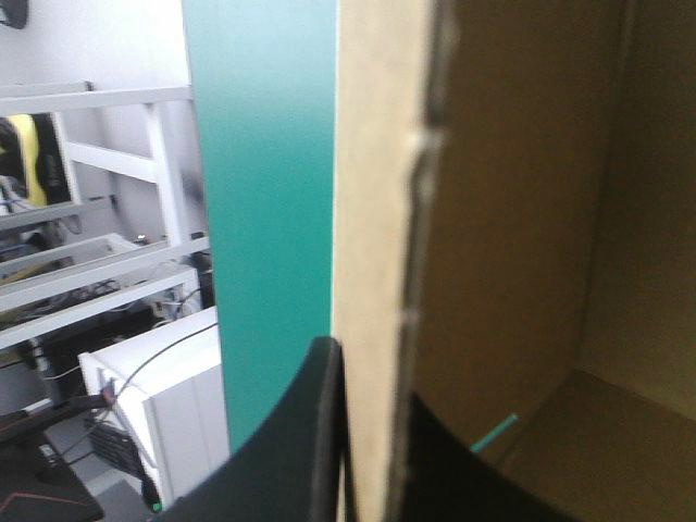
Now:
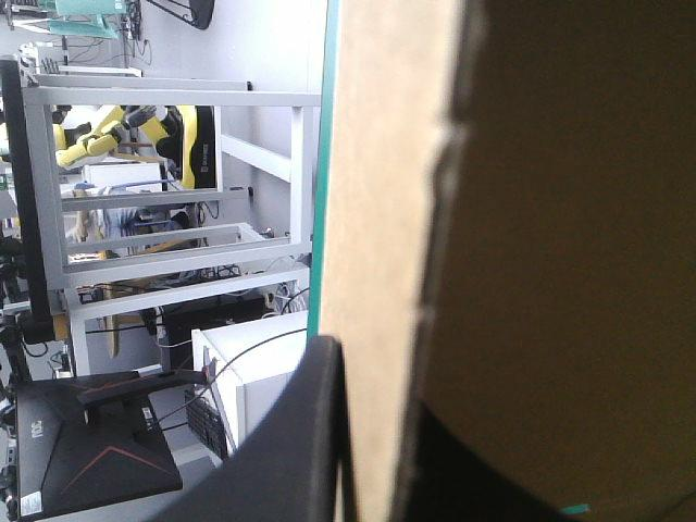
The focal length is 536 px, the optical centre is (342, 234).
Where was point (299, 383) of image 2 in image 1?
on the gripper
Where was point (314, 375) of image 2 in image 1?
on the gripper
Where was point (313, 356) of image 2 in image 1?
on the gripper
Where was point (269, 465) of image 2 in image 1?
on the gripper
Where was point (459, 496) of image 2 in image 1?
on the gripper
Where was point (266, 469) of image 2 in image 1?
on the gripper
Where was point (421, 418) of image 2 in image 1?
on the gripper
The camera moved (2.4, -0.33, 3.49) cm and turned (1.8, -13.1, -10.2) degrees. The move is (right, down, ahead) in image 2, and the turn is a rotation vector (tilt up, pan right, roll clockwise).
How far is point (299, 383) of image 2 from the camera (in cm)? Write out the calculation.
Same point in image 1: it moves with the camera, so can't triangulate
Depth by eye ~ 9.3 cm
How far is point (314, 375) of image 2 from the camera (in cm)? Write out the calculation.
Same point in image 1: it moves with the camera, so can't triangulate
Depth by eye ~ 9.6 cm
